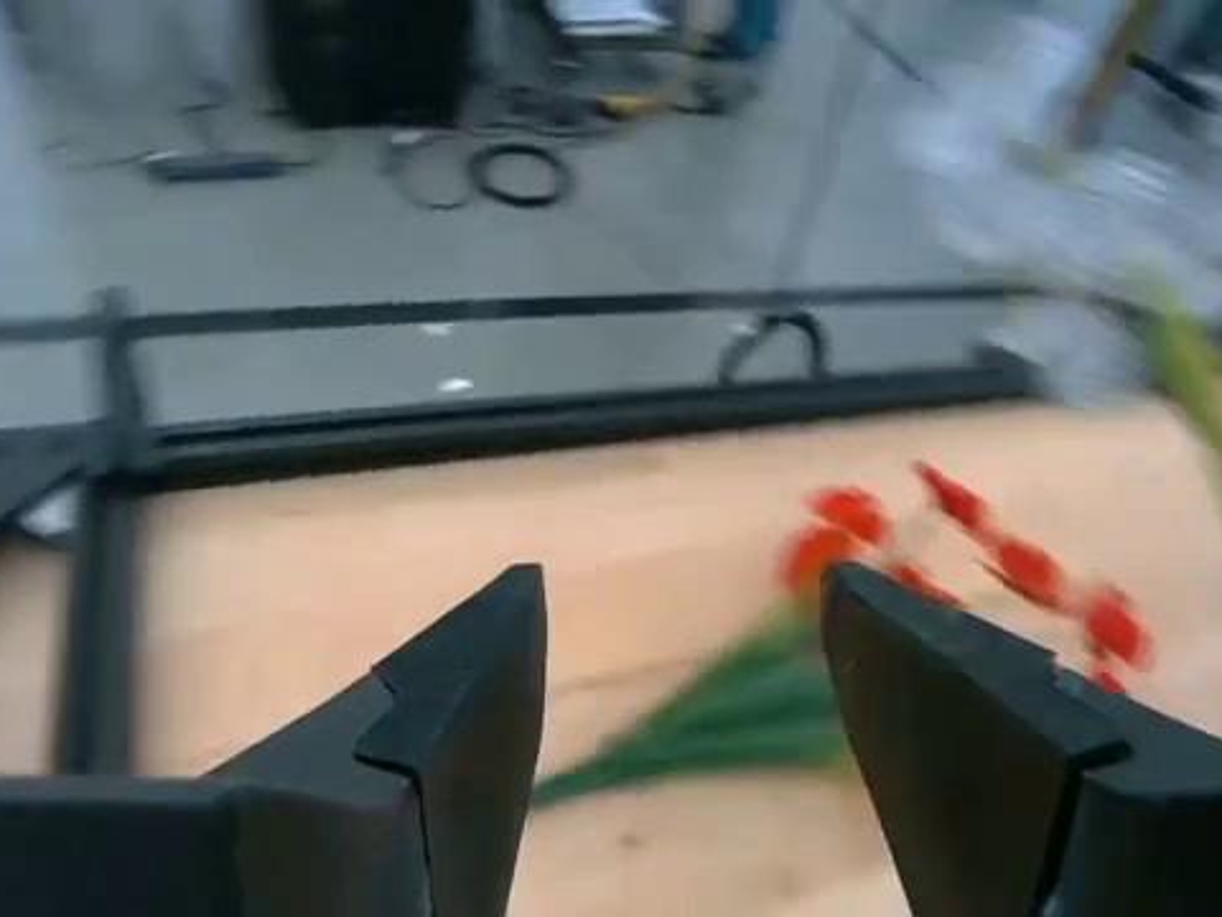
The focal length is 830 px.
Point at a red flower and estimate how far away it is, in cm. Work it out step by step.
Position in the image: (846, 508)
Opposite edges: (817, 493), (888, 528)
Apparent size = √((888 − 817)² + (528 − 493)²) = 79 px
True size ≈ 3.5 cm
Depth = focal length × true size / apparent size = 830 × 3.5 / 79 = 36.8 cm
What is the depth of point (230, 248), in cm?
179.9
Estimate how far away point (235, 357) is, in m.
1.599
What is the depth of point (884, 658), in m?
0.086
